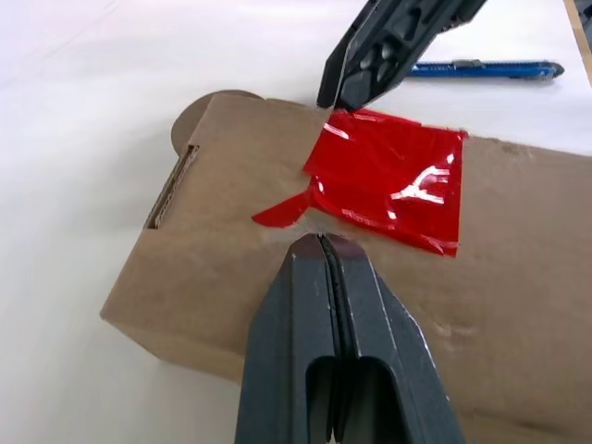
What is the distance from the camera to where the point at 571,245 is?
0.108 meters

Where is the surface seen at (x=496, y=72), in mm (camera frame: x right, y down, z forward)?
(158, -120, 285)

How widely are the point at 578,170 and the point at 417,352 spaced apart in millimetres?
109

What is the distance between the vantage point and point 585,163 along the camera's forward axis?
12.6 centimetres

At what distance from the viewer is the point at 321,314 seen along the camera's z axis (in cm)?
6.2

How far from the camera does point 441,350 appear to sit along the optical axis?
90 mm

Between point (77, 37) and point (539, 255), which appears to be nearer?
point (539, 255)

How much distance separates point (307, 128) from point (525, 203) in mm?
78

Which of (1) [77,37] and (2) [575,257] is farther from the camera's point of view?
(1) [77,37]

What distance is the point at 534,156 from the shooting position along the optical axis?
0.423ft

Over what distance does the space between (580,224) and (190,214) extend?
12.2cm

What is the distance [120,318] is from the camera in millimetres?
95

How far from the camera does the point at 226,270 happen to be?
0.104 m

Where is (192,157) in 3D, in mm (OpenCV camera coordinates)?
(-37, -23, 129)

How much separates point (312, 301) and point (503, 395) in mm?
58

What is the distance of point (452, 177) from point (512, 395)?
7.0cm

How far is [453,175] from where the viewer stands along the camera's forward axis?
0.127 m

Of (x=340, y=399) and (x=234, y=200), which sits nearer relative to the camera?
(x=340, y=399)

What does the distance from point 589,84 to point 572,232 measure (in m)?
0.265

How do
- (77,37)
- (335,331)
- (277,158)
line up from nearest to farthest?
(335,331), (277,158), (77,37)

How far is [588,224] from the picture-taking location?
0.112 metres

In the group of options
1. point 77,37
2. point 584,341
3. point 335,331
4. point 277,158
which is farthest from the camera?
point 77,37

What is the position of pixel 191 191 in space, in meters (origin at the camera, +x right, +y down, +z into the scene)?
(-0.035, -0.011, 0.121)
